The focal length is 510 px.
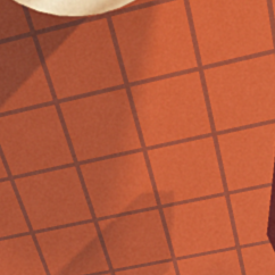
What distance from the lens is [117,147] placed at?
5.14 inches

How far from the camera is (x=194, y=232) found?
0.470 ft

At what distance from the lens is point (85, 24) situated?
0.379 feet

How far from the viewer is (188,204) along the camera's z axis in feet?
0.456

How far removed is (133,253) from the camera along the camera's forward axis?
5.76 inches

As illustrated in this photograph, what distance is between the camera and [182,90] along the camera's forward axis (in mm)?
124
